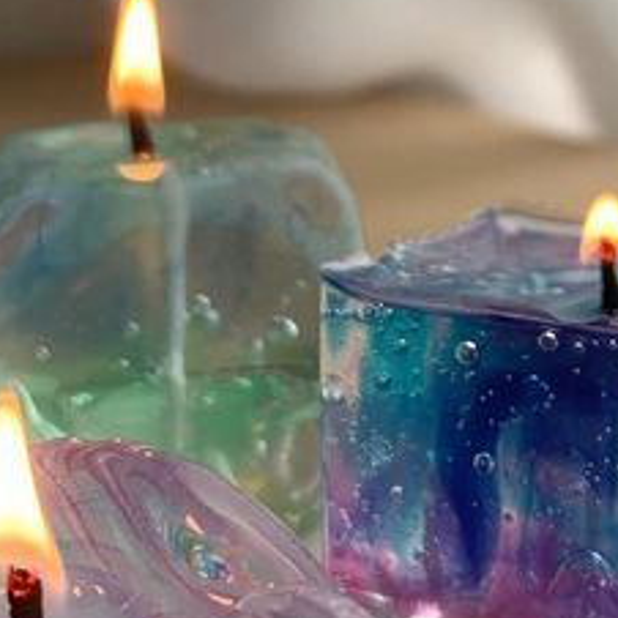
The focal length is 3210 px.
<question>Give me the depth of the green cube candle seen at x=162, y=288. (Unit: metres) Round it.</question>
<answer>Around 0.39m.</answer>
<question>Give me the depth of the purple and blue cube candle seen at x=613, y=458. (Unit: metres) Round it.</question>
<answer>Around 0.33m.</answer>
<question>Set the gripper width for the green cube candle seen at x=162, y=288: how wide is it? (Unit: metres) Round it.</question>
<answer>Around 0.05m, I'd say.</answer>
